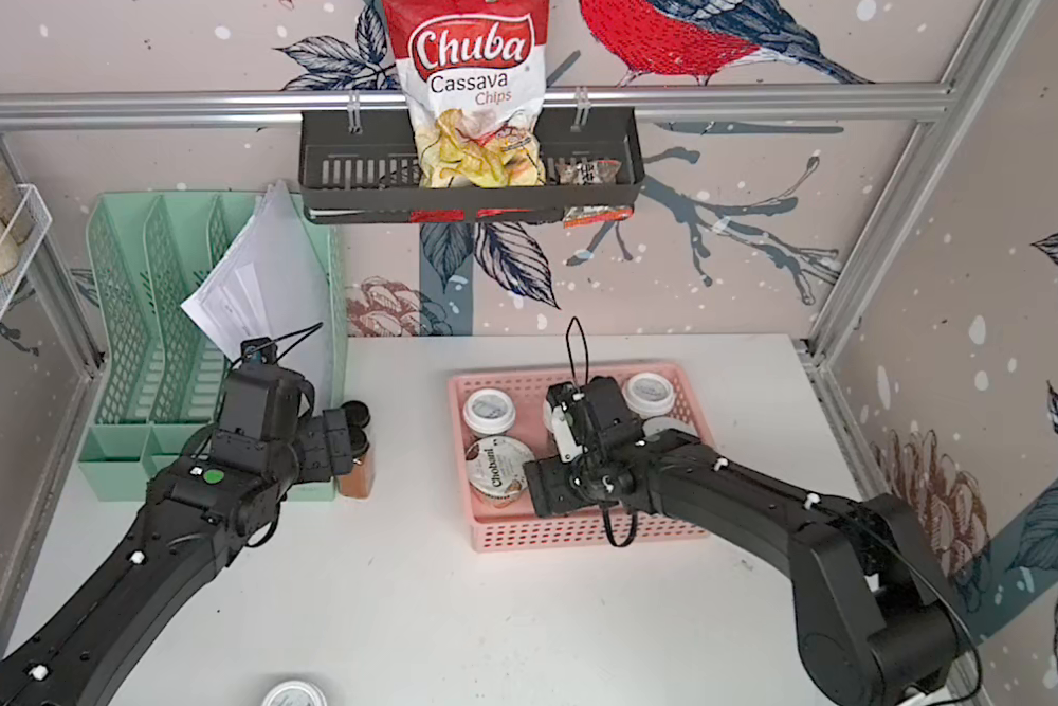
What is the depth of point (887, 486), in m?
1.116
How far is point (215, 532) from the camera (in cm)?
56.2
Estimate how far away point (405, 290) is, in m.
1.212
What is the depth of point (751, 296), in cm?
123.1
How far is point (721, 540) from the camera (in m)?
0.645
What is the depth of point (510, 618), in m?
0.941
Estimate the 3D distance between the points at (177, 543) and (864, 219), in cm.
105.7
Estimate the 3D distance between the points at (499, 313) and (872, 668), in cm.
82.5
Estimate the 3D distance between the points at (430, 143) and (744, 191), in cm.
49.8
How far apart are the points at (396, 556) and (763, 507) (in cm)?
52.3
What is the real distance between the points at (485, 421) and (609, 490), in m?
0.338
